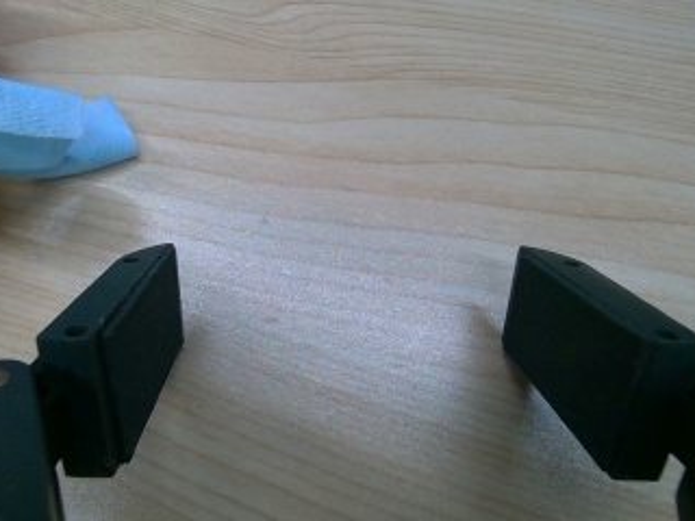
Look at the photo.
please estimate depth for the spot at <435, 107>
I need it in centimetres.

13.9 cm

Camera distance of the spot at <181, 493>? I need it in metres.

0.086 m

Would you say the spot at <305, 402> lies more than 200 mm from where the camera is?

no

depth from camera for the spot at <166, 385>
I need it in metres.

0.096 m

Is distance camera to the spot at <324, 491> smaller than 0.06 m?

no

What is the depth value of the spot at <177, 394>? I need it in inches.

3.7 in

